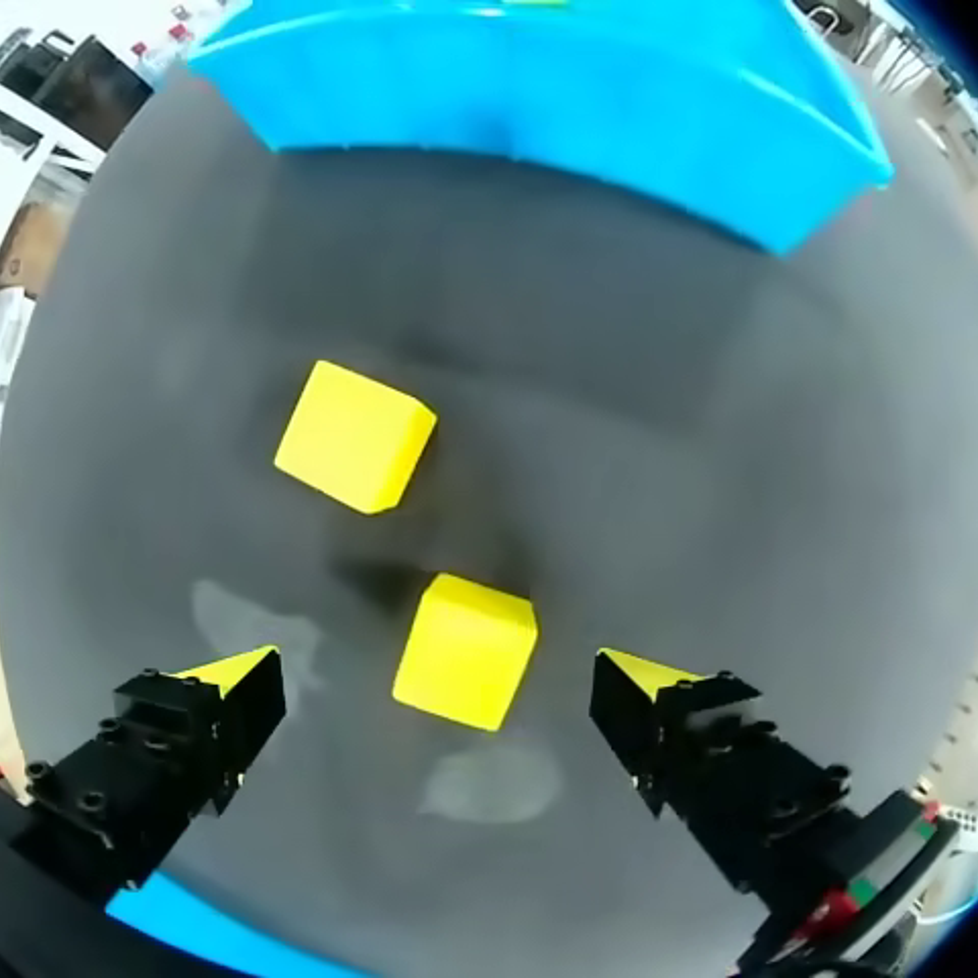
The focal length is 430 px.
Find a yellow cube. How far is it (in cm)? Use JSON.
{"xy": [355, 439], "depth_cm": 10.4}
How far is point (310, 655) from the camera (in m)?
0.140
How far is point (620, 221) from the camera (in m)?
0.119
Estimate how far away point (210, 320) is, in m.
0.144
